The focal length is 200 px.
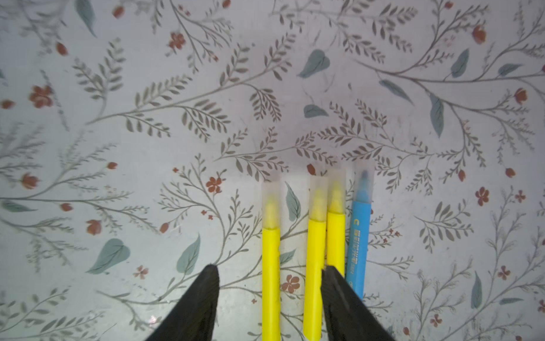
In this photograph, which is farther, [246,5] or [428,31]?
[428,31]

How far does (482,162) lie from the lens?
0.204 meters

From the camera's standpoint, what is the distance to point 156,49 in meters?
0.158

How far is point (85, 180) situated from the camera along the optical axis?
154mm

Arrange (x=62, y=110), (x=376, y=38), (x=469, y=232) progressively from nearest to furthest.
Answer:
(x=62, y=110), (x=376, y=38), (x=469, y=232)

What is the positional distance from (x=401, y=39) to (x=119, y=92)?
10.05 inches

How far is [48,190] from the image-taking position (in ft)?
0.495

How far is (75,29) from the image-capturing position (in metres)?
0.149

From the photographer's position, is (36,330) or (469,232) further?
(469,232)

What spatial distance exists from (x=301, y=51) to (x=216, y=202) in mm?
145

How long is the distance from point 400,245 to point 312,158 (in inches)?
4.64

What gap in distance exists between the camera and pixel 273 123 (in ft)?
0.569

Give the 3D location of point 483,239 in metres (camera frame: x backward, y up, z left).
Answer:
(-0.207, -0.065, -0.216)

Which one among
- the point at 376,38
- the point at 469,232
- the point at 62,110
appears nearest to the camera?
the point at 62,110

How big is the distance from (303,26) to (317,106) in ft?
0.222

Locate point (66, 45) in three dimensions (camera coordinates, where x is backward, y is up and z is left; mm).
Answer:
(-149, 91, 161)

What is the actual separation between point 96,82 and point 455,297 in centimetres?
37.7

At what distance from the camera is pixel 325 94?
0.179m

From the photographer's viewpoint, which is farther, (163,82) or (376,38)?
(376,38)

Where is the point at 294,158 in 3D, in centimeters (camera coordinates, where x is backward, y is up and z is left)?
(-17.7, 1.0, -1.9)

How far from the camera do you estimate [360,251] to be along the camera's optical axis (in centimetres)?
17.5

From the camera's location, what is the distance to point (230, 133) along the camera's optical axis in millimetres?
169

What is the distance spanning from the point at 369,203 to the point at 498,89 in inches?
7.18
